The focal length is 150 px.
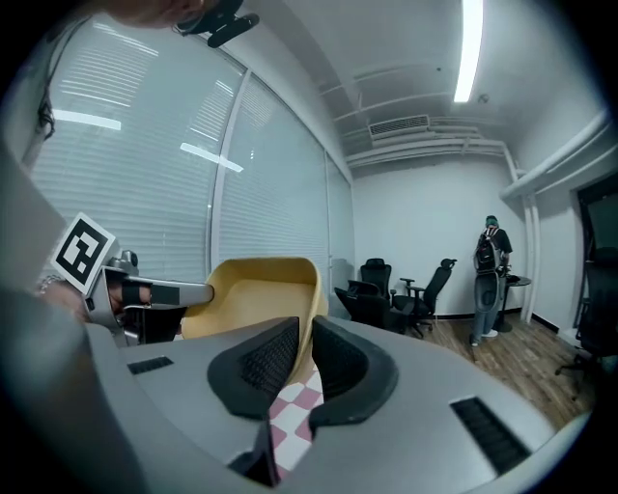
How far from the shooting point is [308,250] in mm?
1078

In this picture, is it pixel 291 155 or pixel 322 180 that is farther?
pixel 322 180

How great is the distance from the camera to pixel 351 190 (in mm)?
2390

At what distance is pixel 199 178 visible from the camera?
0.437m

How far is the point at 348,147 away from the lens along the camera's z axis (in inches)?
91.16

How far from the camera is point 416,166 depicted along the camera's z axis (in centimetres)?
195.5

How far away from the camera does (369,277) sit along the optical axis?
2.226m

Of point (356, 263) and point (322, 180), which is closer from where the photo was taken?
point (322, 180)

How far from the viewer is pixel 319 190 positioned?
1.283m

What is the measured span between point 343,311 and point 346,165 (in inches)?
86.48

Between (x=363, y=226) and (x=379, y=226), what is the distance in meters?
0.278

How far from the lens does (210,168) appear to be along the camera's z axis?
46.8cm

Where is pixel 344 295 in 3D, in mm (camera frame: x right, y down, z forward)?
(312, 445, 1161)

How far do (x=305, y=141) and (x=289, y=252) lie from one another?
0.990 m

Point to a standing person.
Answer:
(491, 280)

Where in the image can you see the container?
(259,293)

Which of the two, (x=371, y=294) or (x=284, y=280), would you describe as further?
(x=371, y=294)

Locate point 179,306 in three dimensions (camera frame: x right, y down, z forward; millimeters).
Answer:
(-136, 67, 116)

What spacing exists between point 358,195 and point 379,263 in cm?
125.9
